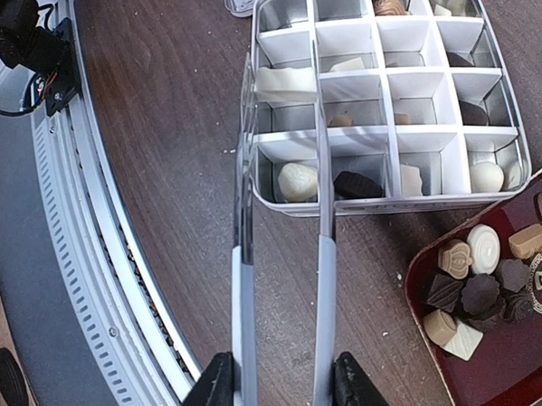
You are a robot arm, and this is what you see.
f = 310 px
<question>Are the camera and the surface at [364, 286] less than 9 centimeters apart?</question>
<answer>no</answer>
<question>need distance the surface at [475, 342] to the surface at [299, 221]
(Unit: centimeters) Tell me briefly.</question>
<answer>16.4 centimeters or so.</answer>
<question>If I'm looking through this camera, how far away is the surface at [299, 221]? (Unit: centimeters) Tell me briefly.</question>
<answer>Looks like 23.6 centimeters.</answer>
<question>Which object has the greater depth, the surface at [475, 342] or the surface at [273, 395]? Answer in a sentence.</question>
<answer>The surface at [273, 395] sits farther back.</answer>
